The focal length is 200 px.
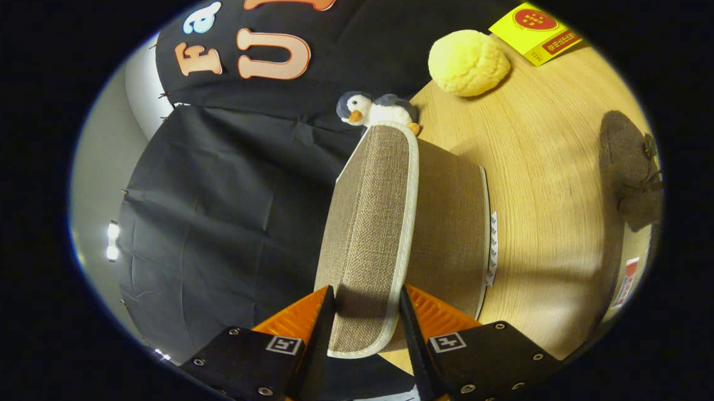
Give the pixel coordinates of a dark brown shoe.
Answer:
(632, 165)

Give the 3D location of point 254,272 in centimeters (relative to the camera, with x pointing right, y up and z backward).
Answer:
(-44.0, -34.9, -74.7)

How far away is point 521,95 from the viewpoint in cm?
19.7

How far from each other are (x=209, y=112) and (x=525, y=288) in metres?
1.376

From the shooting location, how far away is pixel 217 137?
32.52 inches

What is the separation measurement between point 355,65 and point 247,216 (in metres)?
0.810

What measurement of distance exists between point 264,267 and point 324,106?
86.8 centimetres

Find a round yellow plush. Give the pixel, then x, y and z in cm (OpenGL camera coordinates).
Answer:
(468, 62), at (16.7, 24.7, -20.8)

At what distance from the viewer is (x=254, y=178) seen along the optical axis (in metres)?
0.863

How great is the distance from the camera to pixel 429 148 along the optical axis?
0.218 m

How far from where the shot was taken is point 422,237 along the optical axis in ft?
0.587

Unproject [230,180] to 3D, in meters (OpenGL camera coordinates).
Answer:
(-0.598, 0.109, -0.828)

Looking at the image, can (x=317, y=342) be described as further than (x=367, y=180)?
No

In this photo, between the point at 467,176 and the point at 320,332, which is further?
the point at 467,176

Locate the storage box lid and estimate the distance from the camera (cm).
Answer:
[370, 221], 14.9 cm

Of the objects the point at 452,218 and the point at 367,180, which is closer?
the point at 367,180

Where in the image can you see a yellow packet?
(535,31)

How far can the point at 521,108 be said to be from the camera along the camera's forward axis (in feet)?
0.663

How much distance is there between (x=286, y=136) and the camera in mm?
937

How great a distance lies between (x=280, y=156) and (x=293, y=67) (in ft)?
1.630

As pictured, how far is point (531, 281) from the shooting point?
0.152 m

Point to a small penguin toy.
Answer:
(373, 110)

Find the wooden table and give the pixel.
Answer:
(548, 158)
